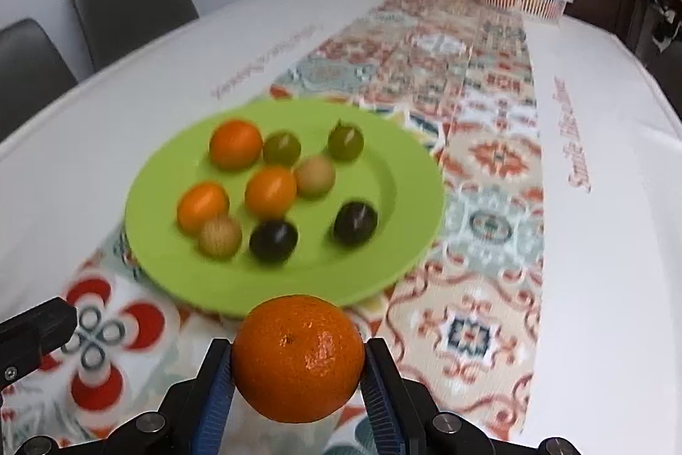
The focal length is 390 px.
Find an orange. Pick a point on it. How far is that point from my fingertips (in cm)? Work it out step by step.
Where the fingertips would meet: pixel (301, 351), depth ≈ 12.9 cm
Orange: pixel (298, 357), depth ≈ 10.2 cm
Ahead = object depth - fingertip depth = 10.2 - 12.9 = -2.7 cm
Right of the fingertips ≈ -0.1 cm
Down from the fingertips ≈ -0.6 cm
Total distance = √(ahead² + right² + down²) = √((-2.7)² + (-0.1)² + (-0.6)²) = 2.8 cm
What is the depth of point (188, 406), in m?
0.08
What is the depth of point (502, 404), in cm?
16.9
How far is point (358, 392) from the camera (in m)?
0.18
